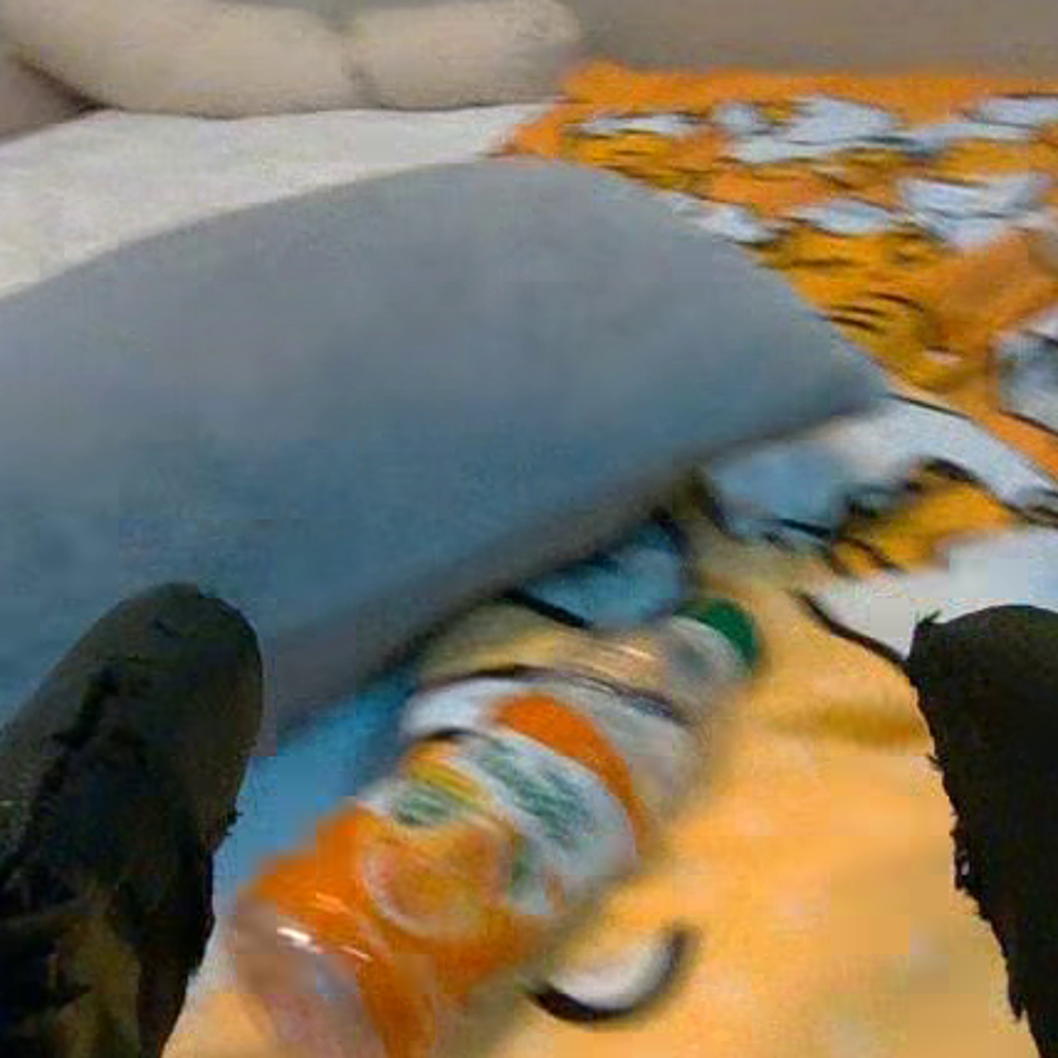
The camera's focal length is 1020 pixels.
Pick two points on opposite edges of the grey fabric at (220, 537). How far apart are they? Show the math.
True span ≈ 16.5 cm
Opposite edges: (84, 268), (307, 706)
Span in pixels = √((307 - 84)² + (706 - 268)²) = 492 px
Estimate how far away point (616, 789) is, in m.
0.257
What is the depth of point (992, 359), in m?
0.535
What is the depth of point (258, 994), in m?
0.219
